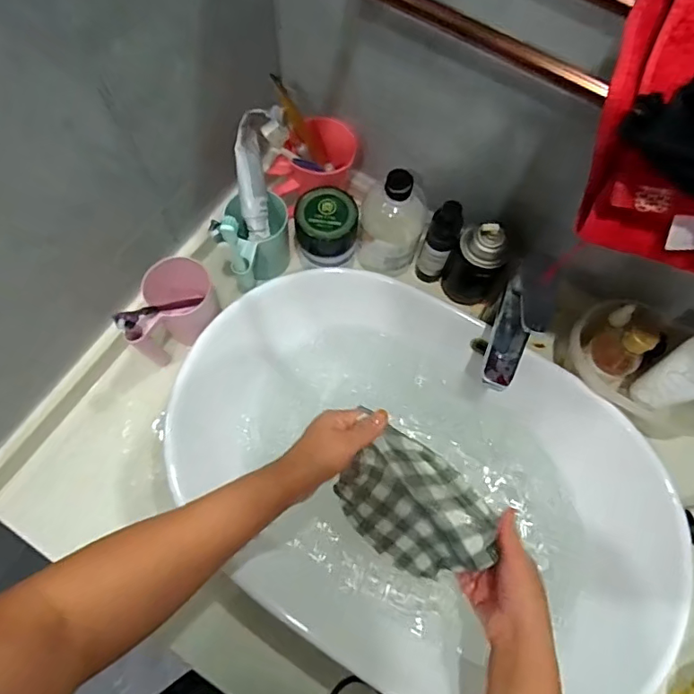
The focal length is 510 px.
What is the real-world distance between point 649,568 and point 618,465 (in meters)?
0.11

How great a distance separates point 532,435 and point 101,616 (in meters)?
0.50

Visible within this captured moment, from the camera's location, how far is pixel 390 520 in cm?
54.5

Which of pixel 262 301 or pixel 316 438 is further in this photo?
pixel 262 301

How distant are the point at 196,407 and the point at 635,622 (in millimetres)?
521

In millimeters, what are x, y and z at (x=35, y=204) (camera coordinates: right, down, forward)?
(-263, -120, 429)

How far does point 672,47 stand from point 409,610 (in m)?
0.56

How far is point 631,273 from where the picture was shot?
60.7 cm

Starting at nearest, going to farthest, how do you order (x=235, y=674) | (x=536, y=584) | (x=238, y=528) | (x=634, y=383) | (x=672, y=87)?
(x=672, y=87), (x=238, y=528), (x=536, y=584), (x=235, y=674), (x=634, y=383)

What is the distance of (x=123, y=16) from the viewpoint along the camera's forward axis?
15.83 inches

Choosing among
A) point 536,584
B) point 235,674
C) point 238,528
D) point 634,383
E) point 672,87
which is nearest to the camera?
point 672,87

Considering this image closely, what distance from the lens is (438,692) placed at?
19.49 inches

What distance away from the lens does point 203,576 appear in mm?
393

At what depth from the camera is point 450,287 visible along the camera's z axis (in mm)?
680

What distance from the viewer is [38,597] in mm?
308

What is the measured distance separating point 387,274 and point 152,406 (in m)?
0.34

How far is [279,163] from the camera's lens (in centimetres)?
63.6

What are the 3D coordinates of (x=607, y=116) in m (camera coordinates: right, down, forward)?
(0.164, -0.146, 0.320)

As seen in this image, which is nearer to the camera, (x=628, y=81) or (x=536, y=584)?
(x=628, y=81)

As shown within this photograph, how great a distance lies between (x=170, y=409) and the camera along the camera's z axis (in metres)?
0.57

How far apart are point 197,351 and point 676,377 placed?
0.52 metres

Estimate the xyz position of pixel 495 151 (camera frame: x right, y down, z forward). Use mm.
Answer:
(170, -223, 581)

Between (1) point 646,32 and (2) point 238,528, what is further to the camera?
(2) point 238,528
